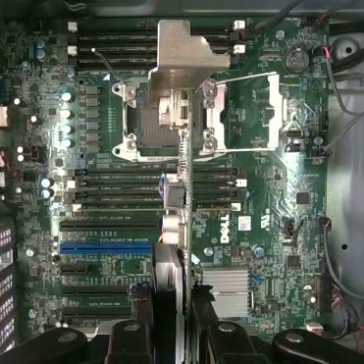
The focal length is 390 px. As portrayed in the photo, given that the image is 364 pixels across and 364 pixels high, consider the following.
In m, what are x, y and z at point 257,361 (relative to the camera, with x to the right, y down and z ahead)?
(0.017, 0.041, 0.089)

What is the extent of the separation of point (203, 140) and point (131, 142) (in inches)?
2.51

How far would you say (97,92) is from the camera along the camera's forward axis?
13.26 inches

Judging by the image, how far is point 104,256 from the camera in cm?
34.9

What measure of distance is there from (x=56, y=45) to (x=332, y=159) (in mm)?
275

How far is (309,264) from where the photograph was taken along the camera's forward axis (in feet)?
1.190

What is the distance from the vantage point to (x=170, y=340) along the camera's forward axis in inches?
5.43

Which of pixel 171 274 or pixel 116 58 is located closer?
pixel 171 274

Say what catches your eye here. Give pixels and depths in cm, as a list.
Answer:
- gpu [171,270]: 14.9 cm
- green motherboard [259,221]: 35.8 cm

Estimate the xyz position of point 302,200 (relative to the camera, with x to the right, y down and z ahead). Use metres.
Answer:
(0.108, 0.017, 0.358)

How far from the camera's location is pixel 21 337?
34.8cm

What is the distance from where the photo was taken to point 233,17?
1.127 feet

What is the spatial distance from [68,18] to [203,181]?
18.9 centimetres

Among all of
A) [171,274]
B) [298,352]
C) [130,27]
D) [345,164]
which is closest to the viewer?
[298,352]

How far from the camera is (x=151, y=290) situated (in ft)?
0.475

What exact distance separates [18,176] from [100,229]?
8.9 centimetres

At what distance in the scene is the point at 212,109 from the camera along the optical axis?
0.342 metres

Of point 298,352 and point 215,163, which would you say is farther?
point 215,163
